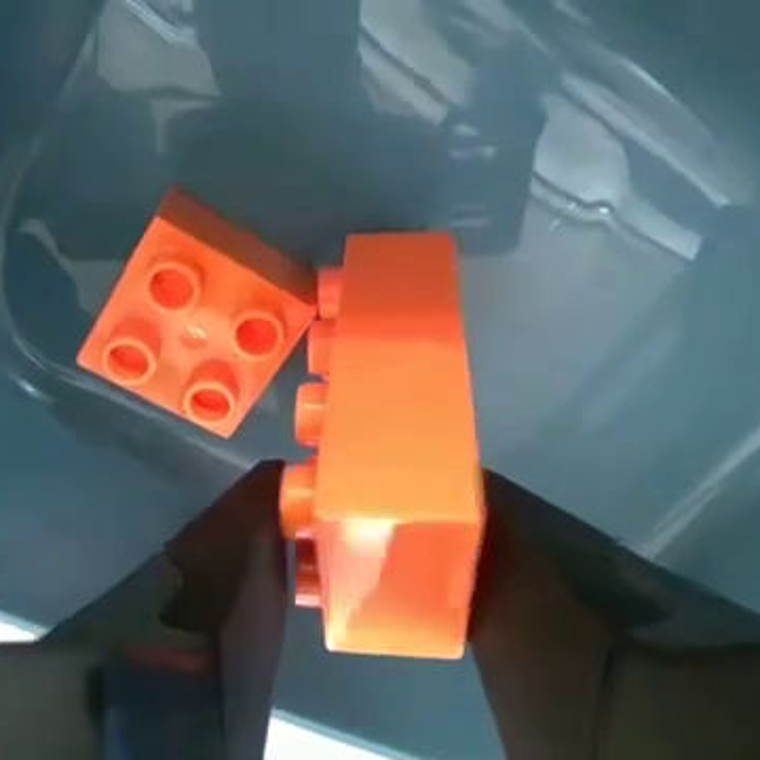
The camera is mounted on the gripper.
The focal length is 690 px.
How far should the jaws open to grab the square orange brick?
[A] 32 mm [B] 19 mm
A
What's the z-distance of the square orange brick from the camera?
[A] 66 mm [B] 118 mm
B
